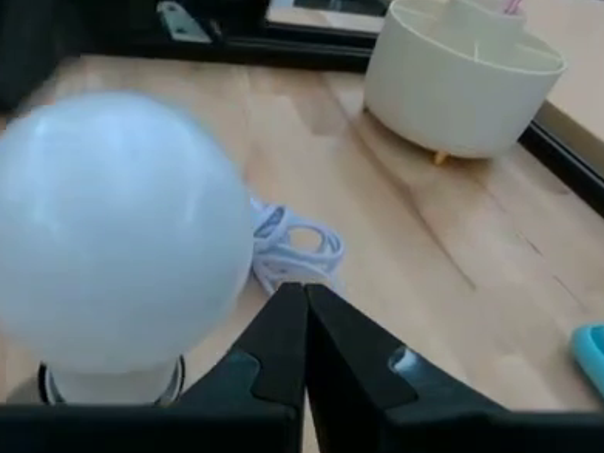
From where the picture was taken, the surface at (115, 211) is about nine centimetres away.
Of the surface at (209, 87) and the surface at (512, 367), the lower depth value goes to the surface at (512, 367).
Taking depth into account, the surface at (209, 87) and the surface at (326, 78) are thirteen centimetres apart.
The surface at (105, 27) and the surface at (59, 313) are twelve centimetres apart.
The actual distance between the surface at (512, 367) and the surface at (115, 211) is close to twenty-six centimetres.
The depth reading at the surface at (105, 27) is seventeen centimetres.
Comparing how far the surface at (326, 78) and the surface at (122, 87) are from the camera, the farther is the surface at (326, 78).
